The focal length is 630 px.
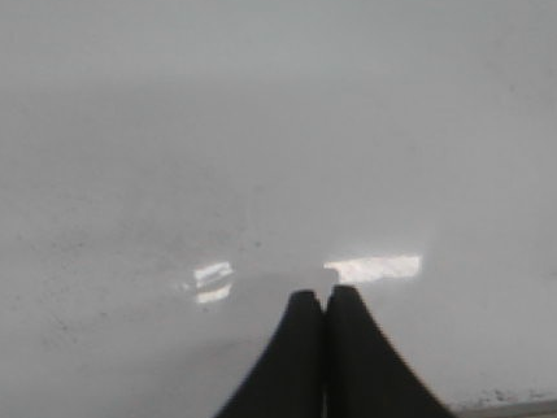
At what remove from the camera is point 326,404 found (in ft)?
0.321

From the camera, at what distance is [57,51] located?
0.531 ft

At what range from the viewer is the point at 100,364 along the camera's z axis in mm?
159

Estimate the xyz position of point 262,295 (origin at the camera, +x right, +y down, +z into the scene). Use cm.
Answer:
(-0.4, 2.1, 16.2)

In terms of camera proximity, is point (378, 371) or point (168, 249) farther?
point (168, 249)

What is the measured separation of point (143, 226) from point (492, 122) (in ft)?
0.306

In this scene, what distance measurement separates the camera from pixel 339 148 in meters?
0.162

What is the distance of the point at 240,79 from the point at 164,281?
0.176ft

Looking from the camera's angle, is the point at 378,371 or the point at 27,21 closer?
the point at 378,371

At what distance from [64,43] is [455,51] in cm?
10.0

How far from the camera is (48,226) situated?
16.1cm

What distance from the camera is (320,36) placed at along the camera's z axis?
0.527ft

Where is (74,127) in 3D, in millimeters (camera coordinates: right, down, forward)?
(-50, -20, 161)

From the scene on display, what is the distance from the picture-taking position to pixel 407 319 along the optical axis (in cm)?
15.8

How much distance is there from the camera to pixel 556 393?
15.3 cm

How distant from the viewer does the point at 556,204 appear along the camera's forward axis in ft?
0.525

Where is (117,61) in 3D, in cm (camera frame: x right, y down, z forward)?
(-4.0, -3.7, 16.2)

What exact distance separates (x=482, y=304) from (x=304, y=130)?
0.062 meters

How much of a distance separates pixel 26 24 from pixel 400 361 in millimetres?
127

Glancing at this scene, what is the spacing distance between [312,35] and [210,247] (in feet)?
0.196
